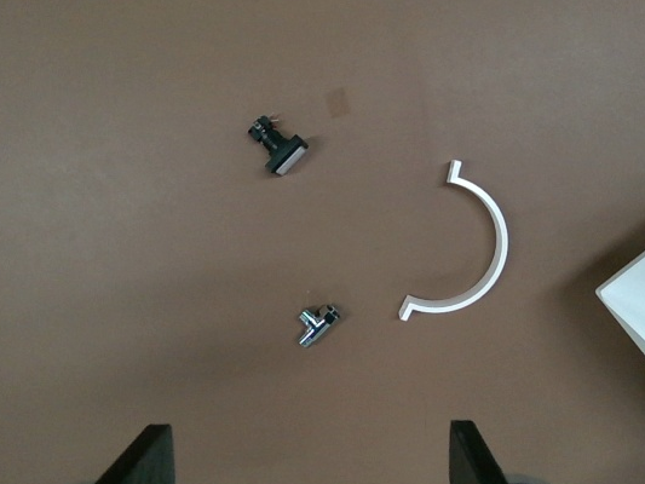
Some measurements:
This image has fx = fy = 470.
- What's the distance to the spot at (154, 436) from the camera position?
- 137 millimeters
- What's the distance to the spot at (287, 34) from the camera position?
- 533 millimeters
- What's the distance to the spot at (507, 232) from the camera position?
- 541 millimeters
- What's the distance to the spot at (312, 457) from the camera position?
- 604 millimeters
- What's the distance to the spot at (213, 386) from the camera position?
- 602 millimeters
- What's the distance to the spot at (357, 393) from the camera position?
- 586 millimeters
